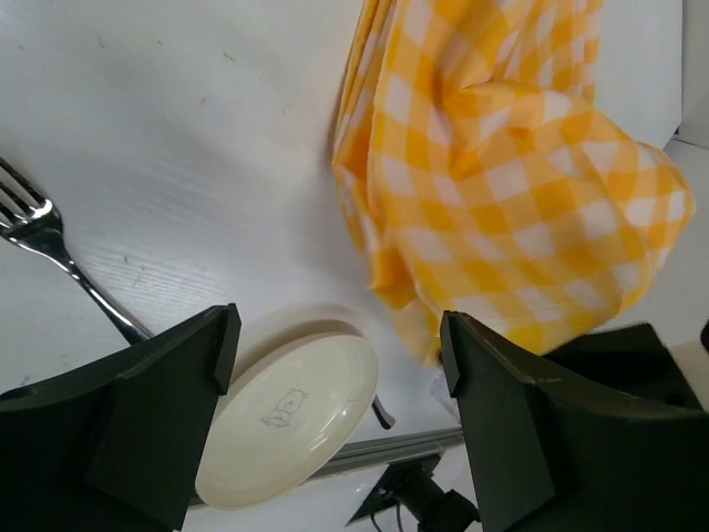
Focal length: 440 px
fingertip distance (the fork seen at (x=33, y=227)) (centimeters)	16
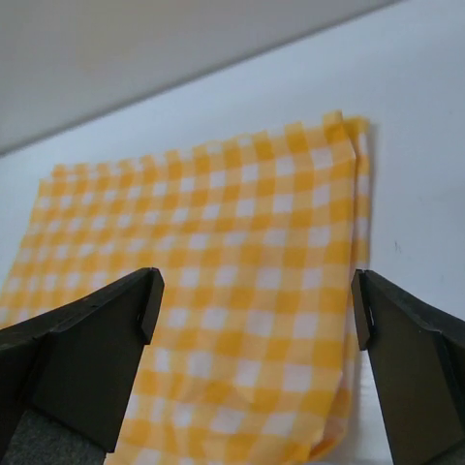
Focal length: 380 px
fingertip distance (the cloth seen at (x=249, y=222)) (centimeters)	32
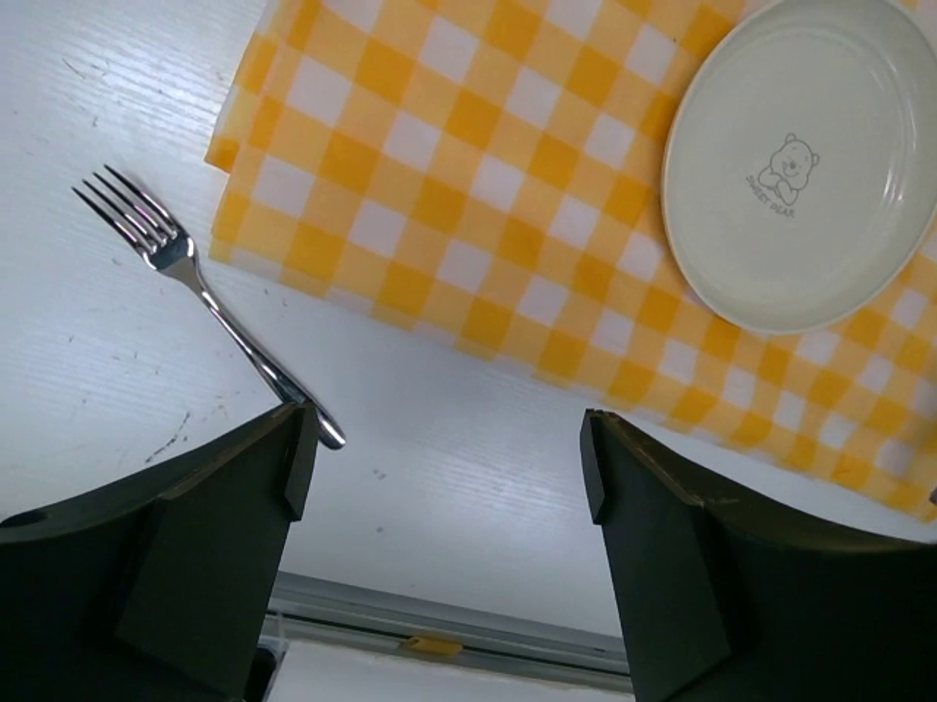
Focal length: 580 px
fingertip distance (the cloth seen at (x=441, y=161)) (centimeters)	20
